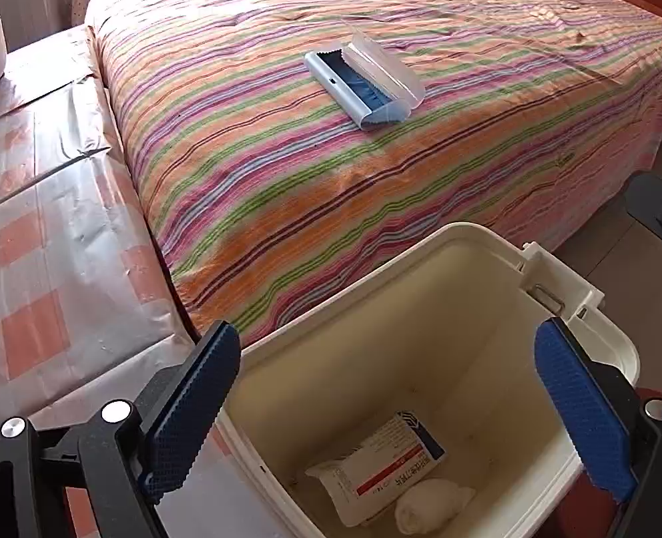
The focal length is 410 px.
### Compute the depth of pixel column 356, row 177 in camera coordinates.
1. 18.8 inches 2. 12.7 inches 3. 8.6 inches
2

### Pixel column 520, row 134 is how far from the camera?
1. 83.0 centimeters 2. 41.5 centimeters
2

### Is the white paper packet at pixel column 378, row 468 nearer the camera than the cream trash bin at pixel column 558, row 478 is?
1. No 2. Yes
1

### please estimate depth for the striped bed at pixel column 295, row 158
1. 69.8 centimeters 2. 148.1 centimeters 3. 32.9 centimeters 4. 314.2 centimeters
3

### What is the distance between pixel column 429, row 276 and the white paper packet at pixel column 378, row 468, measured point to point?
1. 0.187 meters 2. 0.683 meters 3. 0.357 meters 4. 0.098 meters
1

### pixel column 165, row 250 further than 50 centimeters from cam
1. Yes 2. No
2

